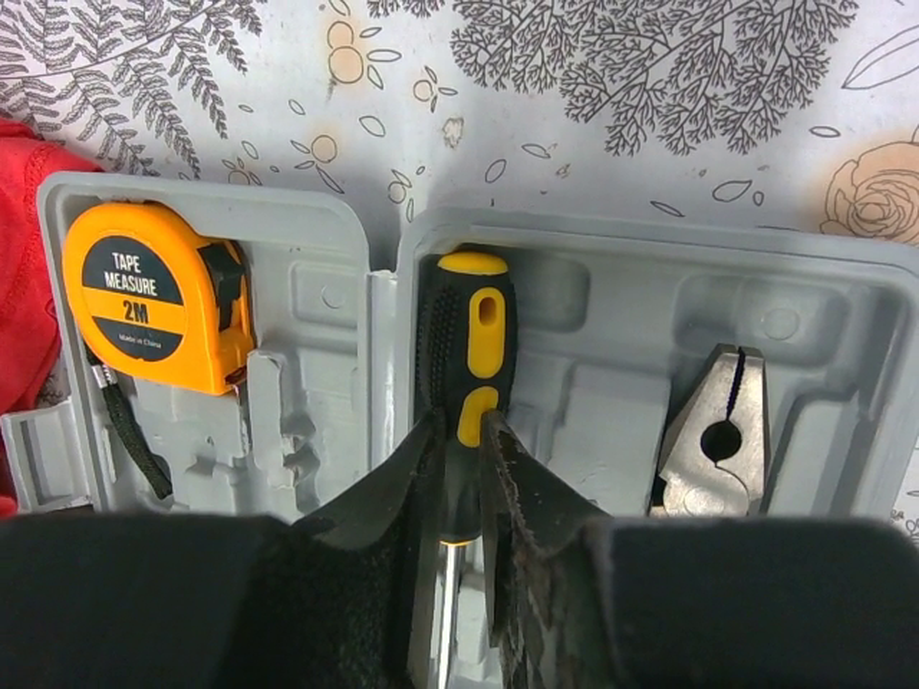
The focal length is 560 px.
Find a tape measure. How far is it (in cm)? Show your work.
Position in the image: (158, 300)
Endpoints: (64, 272), (249, 313)
Apparent span = √((249 − 64)² + (313 − 272)²) = 189 px
Actual span ≈ 6.1 cm
Depth = focal length × actual span ÷ apparent span = 560 × 6.1 ÷ 189 = 18.1 cm
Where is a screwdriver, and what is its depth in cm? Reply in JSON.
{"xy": [467, 323], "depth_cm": 13.5}
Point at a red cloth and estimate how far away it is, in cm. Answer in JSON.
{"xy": [30, 340], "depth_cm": 22.2}
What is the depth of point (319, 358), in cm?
17.8
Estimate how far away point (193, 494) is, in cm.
20.6
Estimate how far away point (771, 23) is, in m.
0.12
